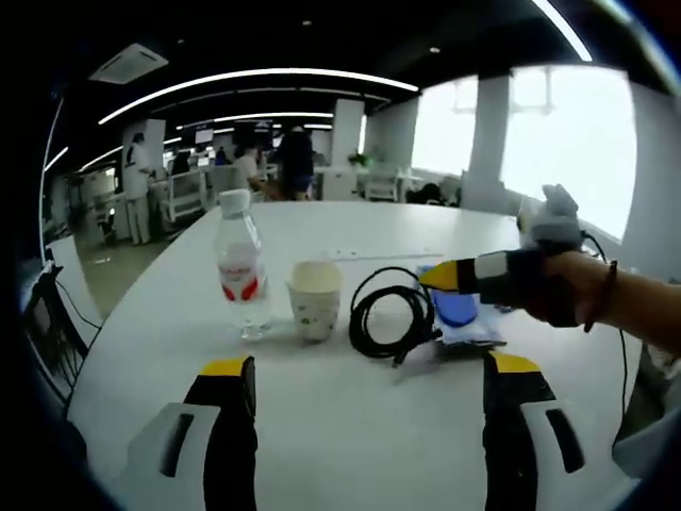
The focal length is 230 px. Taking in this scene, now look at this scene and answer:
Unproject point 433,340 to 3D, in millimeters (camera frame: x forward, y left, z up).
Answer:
(274, -92, -103)

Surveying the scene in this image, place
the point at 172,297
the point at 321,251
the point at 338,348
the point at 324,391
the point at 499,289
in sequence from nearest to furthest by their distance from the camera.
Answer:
the point at 499,289 < the point at 324,391 < the point at 338,348 < the point at 172,297 < the point at 321,251

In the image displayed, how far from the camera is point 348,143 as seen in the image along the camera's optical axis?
5049mm

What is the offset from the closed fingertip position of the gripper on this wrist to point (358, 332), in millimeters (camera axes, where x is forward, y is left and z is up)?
(150, 4, -39)

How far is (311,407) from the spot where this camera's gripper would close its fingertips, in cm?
11.7

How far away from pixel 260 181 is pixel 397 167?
6.994 feet

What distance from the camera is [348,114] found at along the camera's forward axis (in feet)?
15.812

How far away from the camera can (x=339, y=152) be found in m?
5.085

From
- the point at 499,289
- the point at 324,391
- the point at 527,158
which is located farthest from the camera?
the point at 527,158

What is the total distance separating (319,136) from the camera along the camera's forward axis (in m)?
5.248

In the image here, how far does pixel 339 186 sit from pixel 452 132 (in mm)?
2052

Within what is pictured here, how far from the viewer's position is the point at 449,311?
12.65 inches

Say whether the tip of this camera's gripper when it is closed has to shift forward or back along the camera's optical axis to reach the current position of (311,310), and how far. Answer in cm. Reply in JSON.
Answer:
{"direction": "forward", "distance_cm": 11.0}

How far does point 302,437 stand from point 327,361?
9.7cm

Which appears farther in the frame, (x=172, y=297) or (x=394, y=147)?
(x=394, y=147)

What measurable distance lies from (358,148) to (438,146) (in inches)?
94.49

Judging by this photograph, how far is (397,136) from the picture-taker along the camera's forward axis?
15.173 ft

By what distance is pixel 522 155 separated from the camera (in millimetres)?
1922

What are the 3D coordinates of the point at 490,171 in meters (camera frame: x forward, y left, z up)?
(2.456, -1.654, 1.171)

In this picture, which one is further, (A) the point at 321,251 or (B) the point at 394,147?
(B) the point at 394,147

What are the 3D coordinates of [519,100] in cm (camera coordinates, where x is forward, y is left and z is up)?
(168.7, -187.6, 193.1)

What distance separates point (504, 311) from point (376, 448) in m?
0.323

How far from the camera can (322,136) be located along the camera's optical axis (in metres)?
5.261

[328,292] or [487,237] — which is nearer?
[328,292]

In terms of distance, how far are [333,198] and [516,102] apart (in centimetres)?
287.5

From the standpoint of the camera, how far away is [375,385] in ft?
0.698

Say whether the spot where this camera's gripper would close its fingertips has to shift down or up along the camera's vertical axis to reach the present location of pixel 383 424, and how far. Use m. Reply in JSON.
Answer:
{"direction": "down", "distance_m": 0.101}
